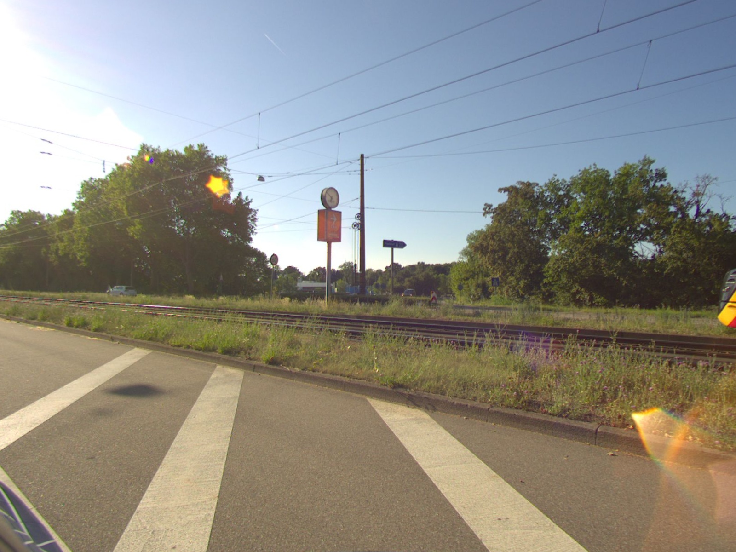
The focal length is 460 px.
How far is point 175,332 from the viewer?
9.43 m

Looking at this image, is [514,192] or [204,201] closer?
[514,192]

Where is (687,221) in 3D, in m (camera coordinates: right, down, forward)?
(20.45, -3.40, 29.16)

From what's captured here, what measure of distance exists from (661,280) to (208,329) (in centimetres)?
3364

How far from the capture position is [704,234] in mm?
29110

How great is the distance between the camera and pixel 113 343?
9.91m

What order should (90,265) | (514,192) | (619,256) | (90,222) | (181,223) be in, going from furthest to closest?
(90,265), (181,223), (90,222), (514,192), (619,256)

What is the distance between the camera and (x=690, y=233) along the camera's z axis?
93.7 feet

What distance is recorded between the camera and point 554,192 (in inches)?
1637

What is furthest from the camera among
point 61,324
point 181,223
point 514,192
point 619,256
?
point 181,223

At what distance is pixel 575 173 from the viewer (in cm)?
3722

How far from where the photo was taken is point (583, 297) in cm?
3694

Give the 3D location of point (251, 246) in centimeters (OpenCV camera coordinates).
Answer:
(-1595, -388, 6309)

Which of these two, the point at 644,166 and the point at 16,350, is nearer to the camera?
the point at 16,350

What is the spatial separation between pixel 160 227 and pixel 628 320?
178 feet

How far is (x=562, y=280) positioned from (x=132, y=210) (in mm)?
47446

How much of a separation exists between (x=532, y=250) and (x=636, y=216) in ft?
31.8

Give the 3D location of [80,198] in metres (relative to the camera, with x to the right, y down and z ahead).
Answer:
(-45.35, -11.92, 72.85)

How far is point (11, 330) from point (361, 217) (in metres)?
26.3

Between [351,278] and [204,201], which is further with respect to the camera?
[204,201]

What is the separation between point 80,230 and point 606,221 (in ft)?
202

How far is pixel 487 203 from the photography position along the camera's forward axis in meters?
44.6

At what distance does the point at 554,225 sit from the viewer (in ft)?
135
